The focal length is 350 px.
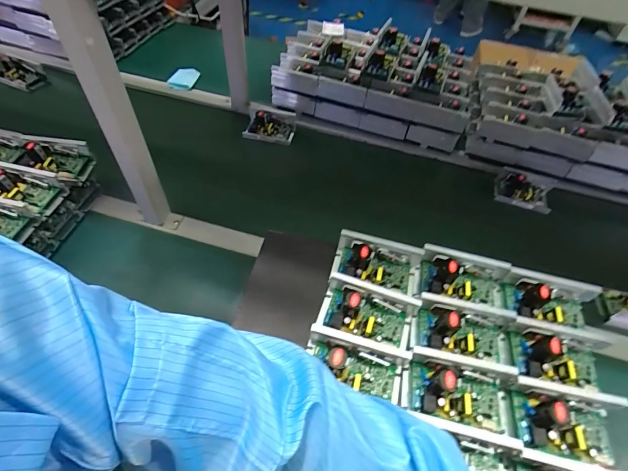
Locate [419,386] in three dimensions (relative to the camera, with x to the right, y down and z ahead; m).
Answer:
(0.134, 0.193, 0.446)

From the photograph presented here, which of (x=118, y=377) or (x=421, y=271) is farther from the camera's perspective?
(x=421, y=271)

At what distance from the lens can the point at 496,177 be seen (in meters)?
0.905

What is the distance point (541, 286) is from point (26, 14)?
5.003 ft

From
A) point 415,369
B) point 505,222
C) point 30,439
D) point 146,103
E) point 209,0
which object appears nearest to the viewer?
point 30,439

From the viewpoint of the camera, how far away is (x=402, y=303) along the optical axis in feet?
1.593

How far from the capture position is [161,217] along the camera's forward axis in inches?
29.34

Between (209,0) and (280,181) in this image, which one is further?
(209,0)

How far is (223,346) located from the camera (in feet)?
0.780

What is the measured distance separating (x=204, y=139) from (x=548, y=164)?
3.098 feet

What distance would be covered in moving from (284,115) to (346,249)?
1.828ft

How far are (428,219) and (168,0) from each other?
1.397 m

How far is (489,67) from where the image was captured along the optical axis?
41.64 inches

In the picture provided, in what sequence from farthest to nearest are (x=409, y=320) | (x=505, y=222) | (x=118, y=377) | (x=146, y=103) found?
(x=146, y=103) > (x=505, y=222) > (x=409, y=320) > (x=118, y=377)

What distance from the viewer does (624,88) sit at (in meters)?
0.984

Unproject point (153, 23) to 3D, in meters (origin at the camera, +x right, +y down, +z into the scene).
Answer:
(-0.604, -0.800, 1.324)

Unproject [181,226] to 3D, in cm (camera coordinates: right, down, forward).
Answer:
(-28.6, -2.0, 75.7)

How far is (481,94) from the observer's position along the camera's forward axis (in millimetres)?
1010

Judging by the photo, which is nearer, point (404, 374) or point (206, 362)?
point (206, 362)

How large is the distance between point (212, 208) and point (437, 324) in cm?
85.6

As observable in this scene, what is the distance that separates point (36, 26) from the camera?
3.548 ft

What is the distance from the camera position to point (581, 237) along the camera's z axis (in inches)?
37.96

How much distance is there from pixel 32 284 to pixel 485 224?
0.960 meters
